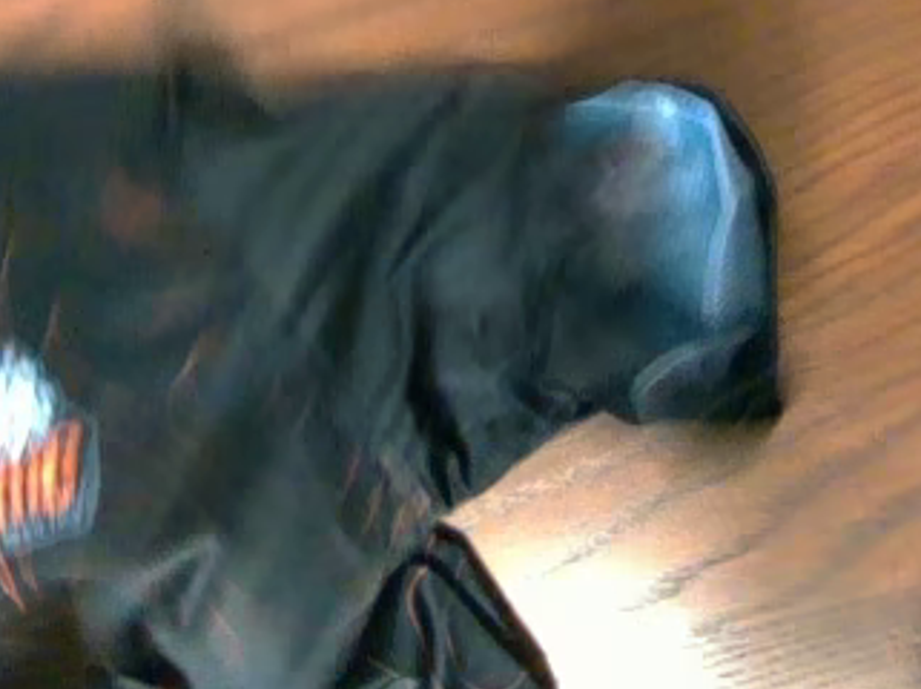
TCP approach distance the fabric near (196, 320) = 235 millimeters
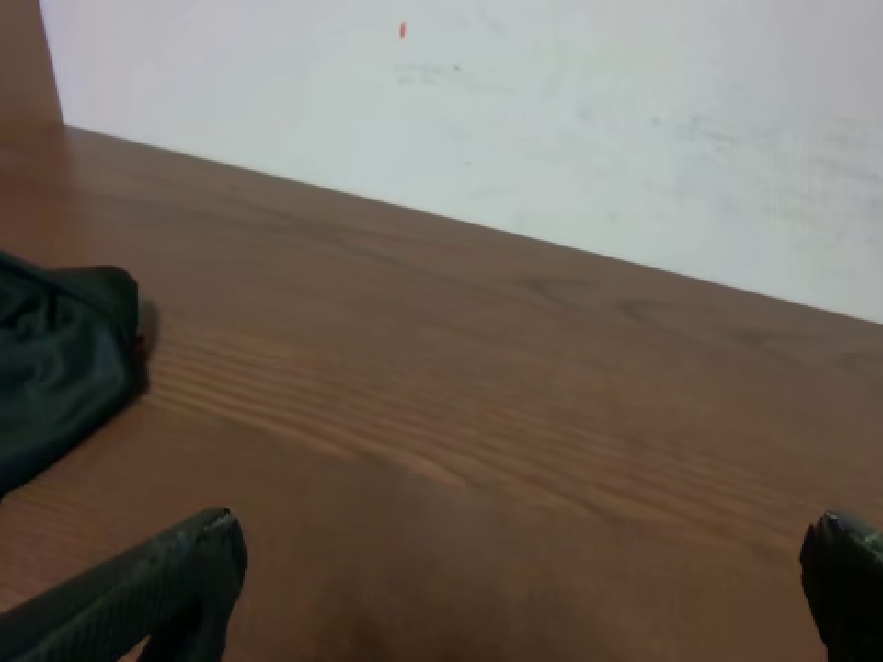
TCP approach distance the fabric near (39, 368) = 184 millimeters
